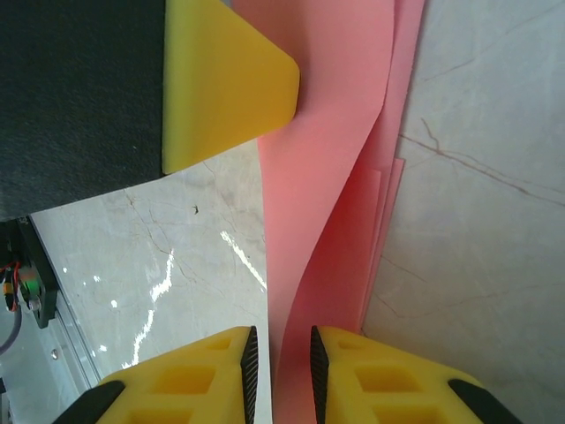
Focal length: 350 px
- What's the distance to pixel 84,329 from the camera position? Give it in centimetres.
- Approximately 26.3cm
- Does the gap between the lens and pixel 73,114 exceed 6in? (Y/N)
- N
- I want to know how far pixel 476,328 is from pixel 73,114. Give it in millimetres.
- Approximately 89mm
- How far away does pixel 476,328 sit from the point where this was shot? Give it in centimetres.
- Approximately 7.2cm
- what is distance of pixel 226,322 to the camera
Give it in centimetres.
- Approximately 13.4cm
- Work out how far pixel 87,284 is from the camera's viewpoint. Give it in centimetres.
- Approximately 24.0cm
